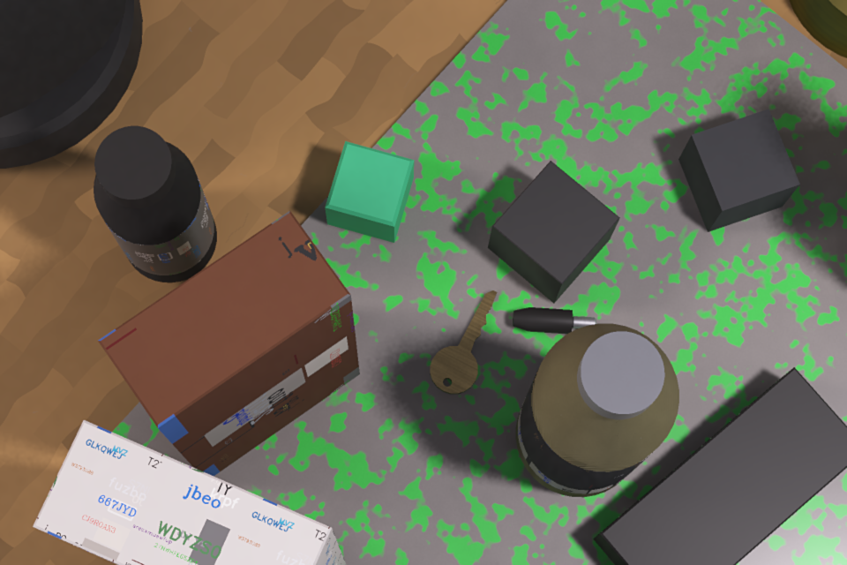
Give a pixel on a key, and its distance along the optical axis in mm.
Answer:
[460, 355], 783 mm

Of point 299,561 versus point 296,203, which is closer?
point 299,561

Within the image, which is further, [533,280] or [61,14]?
[533,280]

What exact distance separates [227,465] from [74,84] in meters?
0.181

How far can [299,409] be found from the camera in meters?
0.762

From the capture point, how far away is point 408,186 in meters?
0.788

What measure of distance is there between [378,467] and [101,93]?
206 millimetres

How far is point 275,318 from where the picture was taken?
62.2 centimetres

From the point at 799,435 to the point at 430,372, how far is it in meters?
0.162

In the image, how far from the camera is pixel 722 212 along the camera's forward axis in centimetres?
76.8

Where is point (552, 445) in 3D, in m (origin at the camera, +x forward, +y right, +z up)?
(0.675, 0.050, -0.062)

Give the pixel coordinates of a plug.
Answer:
[549,320]

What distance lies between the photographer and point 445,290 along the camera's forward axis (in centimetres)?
79.3

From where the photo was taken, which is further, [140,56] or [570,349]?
[140,56]

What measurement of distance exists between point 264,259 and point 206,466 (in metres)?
0.145

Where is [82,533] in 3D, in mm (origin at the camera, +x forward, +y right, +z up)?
(587, -114, -84)

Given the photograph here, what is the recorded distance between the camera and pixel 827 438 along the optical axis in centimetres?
75.2

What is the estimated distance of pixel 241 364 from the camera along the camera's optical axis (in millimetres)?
618

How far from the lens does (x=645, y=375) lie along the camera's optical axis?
627 mm
